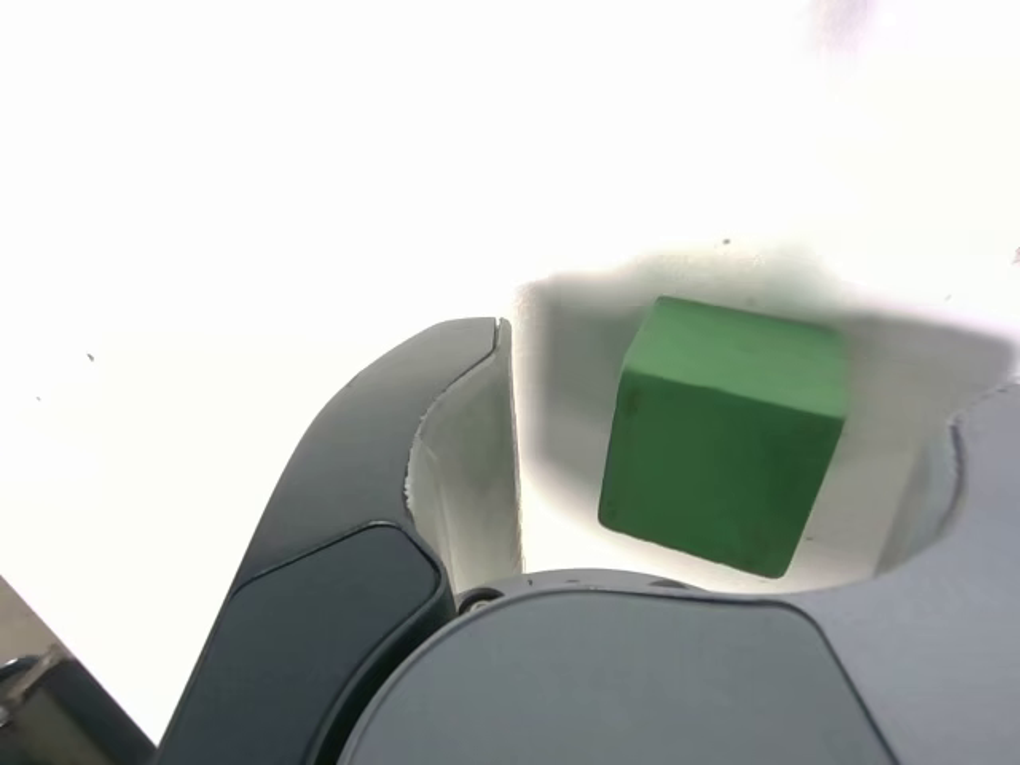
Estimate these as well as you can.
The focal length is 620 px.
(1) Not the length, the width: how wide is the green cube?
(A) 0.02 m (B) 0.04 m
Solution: (B) 0.04 m
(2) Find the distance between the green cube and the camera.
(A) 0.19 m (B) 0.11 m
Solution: (B) 0.11 m
